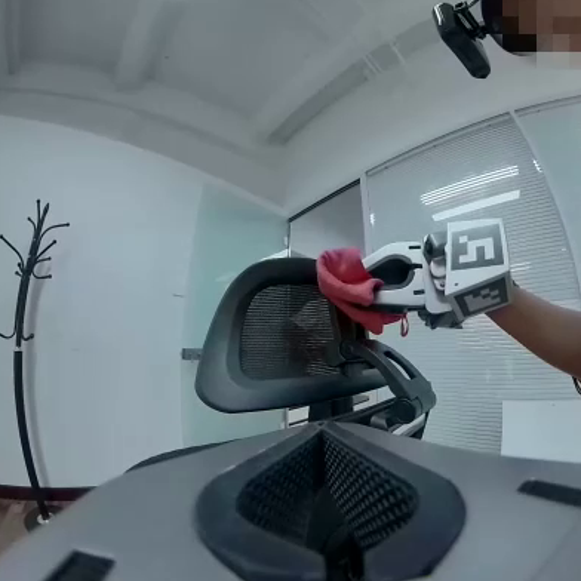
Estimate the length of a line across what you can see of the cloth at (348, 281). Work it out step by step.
Physical span ≈ 12.1 cm
Edge pixels: (326, 251), (383, 329)
Span in the image = √((383 − 326)² + (329 − 251)²) = 97 px
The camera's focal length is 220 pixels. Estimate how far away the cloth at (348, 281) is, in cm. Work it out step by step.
Distance = focal length × physical span / span in the image = 220 × 12.1 / 97 = 27.4 cm
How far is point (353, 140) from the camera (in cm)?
169.1
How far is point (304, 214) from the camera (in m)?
2.065
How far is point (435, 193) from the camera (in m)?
1.196
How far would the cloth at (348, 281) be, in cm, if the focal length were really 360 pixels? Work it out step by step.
Distance = focal length × physical span / span in the image = 360 × 12.1 / 97 = 44.9 cm
